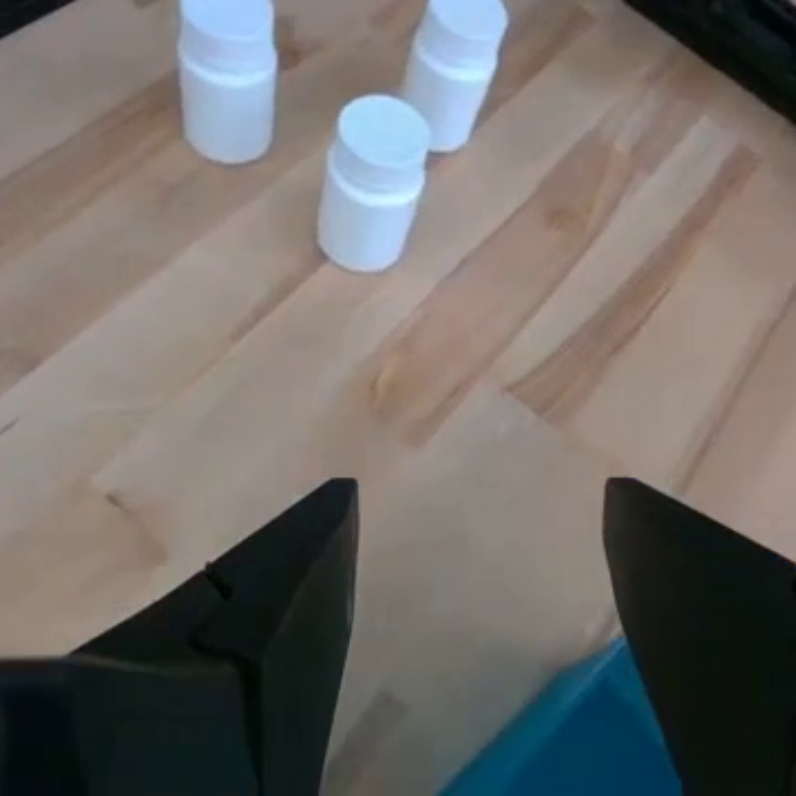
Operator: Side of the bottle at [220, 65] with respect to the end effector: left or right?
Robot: Left
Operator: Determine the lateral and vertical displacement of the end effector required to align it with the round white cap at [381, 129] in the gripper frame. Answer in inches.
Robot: Left: 1 in and up: 2 in
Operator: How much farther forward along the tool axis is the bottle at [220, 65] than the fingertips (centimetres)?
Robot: About 22 cm
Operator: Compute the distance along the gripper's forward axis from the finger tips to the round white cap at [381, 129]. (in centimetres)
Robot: About 20 cm
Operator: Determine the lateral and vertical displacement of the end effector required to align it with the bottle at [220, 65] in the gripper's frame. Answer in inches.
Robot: Left: 4 in and up: 3 in
